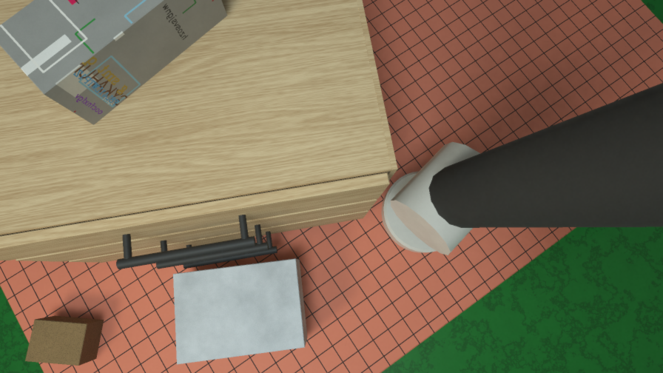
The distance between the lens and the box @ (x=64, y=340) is 23.3 inches.
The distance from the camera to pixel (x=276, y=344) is 22.0 inches.
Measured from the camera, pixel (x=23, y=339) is 59.6 inches away.
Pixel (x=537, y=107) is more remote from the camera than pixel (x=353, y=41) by 12.3 inches.
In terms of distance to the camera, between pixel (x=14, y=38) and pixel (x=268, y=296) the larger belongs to pixel (x=268, y=296).
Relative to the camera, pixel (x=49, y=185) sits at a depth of 15.0 inches.
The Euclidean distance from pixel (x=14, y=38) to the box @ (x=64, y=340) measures 18.1 inches.
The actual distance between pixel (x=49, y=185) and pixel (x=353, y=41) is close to 13.2 inches.
